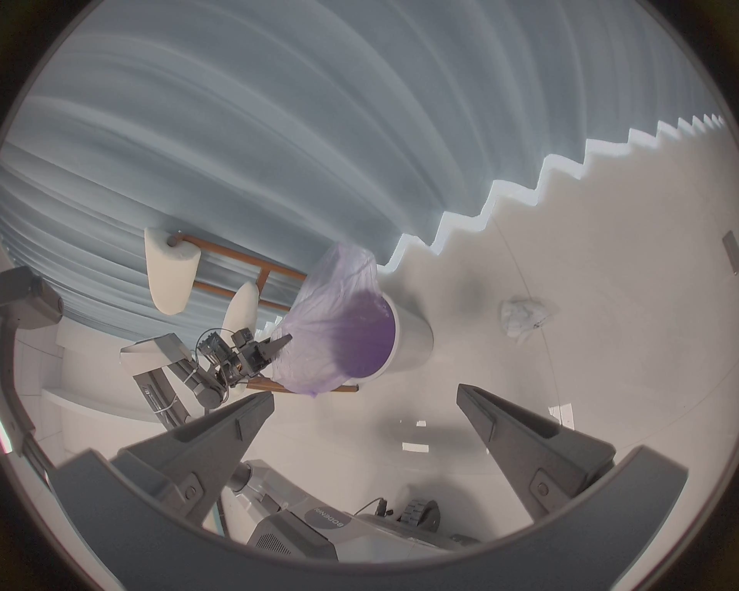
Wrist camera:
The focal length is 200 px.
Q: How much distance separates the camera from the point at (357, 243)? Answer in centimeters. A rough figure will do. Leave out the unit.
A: 63
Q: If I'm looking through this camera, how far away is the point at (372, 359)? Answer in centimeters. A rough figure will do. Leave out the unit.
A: 49
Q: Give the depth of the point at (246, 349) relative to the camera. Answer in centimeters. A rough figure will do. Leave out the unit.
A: 34
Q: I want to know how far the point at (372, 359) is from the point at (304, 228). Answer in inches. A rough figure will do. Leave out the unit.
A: 19
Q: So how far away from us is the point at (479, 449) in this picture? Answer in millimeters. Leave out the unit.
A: 389
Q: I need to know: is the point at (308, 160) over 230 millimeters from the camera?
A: Yes.
